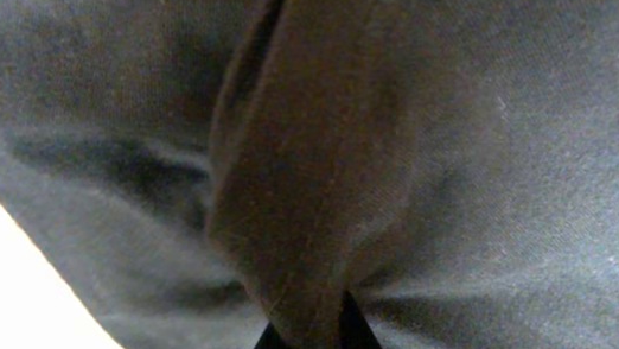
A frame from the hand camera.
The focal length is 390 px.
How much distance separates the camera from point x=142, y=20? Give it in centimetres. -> 9.0
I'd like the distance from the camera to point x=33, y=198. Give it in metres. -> 0.119
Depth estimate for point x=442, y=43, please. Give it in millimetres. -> 86
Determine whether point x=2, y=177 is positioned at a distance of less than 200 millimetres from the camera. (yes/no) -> Yes.
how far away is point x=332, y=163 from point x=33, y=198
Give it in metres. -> 0.093
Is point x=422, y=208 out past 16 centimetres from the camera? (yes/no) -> No.
